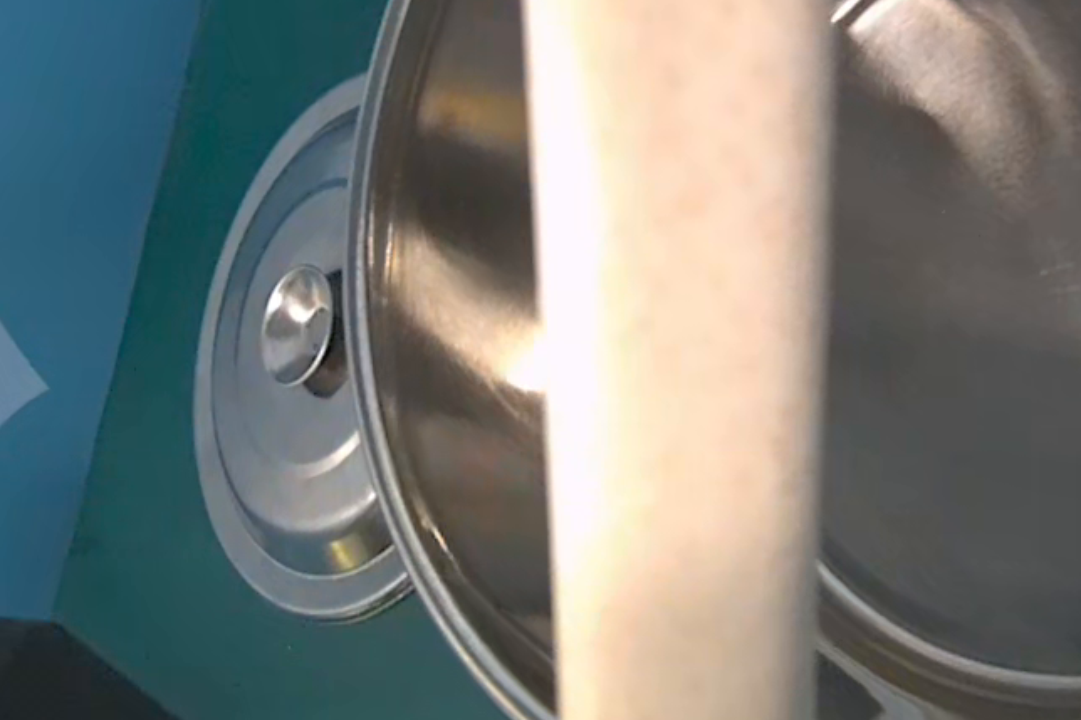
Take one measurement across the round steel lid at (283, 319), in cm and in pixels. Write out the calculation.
Physical span ≈ 23.6 cm
Edges: (269, 156), (311, 616)
Apparent span = sqrt((311 - 269)^2 + (616 - 156)^2) = 462 px
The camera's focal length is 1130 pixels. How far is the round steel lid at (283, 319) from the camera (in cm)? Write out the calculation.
Depth = focal length * physical span / apparent span = 1130 * 23.6 / 462 = 57.7 cm
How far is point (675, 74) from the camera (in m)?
0.062
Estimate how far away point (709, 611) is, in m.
0.070
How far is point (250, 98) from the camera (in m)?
0.682
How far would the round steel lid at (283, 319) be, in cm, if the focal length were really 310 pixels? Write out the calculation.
Depth = focal length * physical span / apparent span = 310 * 23.6 / 462 = 15.8 cm
